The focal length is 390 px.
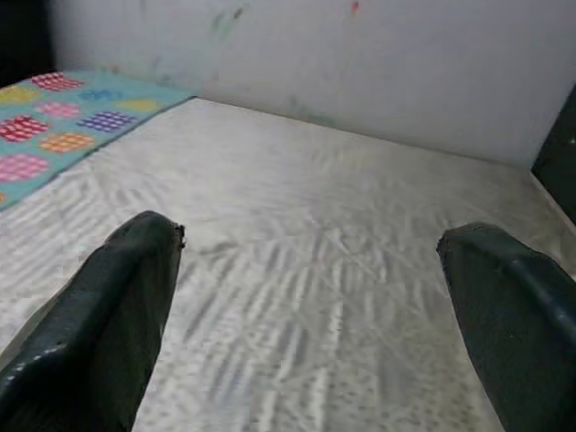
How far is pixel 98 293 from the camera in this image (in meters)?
0.06

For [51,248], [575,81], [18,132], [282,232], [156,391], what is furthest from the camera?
[575,81]

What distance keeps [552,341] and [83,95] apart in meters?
1.45

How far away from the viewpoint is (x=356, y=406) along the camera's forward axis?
1.680 feet

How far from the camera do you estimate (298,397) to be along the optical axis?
50.8 cm

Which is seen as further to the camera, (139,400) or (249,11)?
(249,11)

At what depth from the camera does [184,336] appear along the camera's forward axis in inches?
21.97

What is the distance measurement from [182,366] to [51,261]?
30.6cm

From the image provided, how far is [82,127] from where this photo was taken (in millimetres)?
1081

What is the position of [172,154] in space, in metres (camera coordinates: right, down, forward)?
(-0.303, -0.160, 1.034)

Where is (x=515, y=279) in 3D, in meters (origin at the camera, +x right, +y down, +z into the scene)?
(0.042, 0.012, 0.074)

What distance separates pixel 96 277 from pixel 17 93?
1436 millimetres

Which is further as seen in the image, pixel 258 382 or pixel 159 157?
pixel 159 157

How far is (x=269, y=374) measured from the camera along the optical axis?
1.736ft

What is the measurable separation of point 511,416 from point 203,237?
0.71 m

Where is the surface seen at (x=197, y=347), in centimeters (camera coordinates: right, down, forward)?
(-12.5, 18.1, 54.6)

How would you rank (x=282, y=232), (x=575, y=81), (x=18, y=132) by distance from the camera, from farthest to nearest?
(x=575, y=81) → (x=18, y=132) → (x=282, y=232)

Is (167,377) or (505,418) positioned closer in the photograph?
(505,418)

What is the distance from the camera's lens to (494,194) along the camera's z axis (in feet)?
3.67

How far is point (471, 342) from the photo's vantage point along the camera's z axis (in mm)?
91

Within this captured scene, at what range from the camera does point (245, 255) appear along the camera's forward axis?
28.75 inches

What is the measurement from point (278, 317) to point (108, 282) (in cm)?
56.9

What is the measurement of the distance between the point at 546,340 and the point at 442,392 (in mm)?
564
